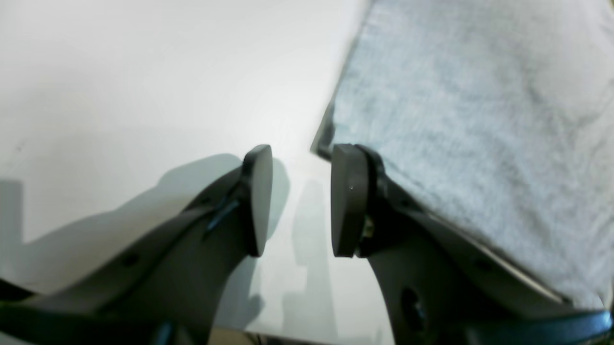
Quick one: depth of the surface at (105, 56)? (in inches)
Around 5.0 inches.

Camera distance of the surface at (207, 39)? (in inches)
Around 5.8 inches.

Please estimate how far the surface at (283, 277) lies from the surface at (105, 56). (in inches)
Around 6.0 inches.

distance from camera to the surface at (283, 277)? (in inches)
Around 6.4 inches.

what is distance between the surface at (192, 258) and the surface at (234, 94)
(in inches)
Around 4.4 inches.

